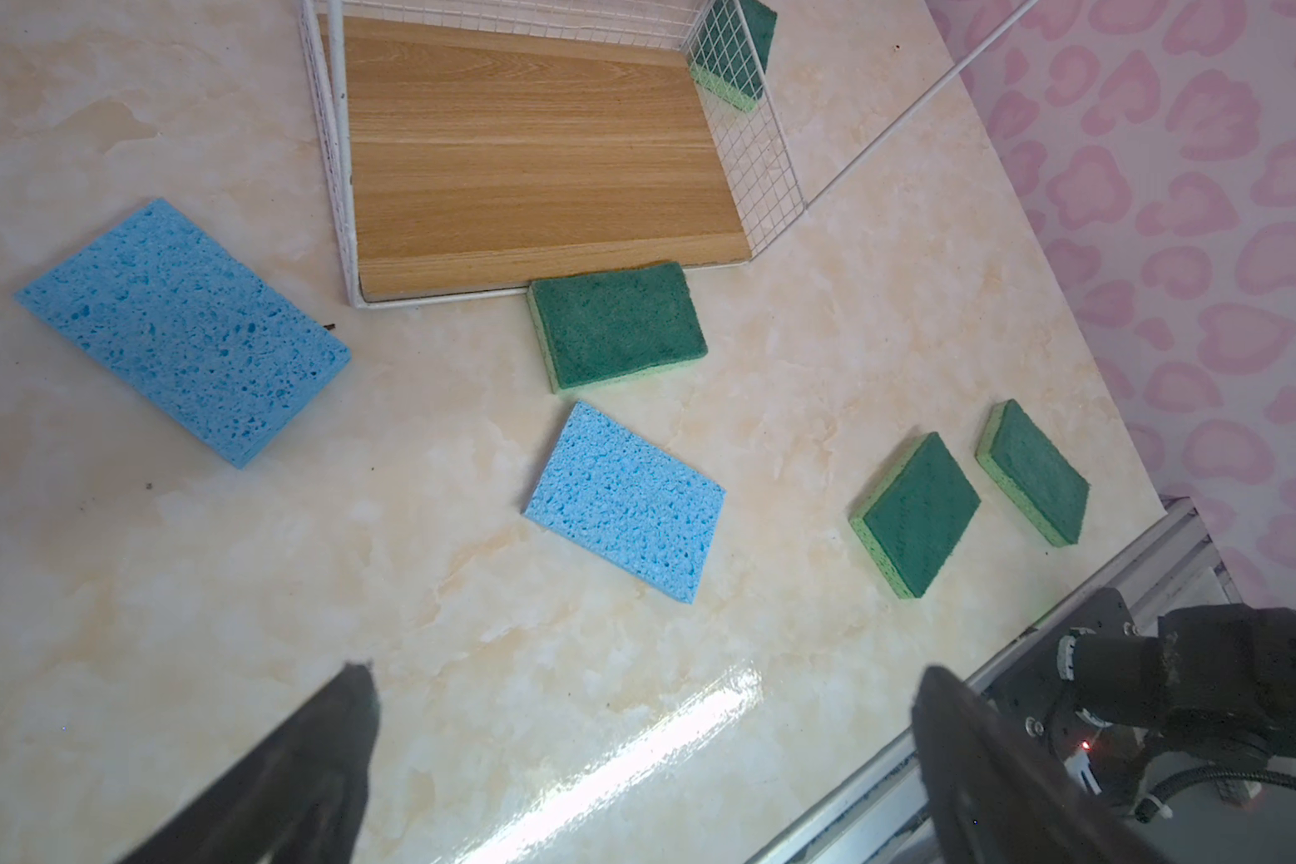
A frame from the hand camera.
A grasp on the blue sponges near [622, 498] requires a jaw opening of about 75 millimeters.
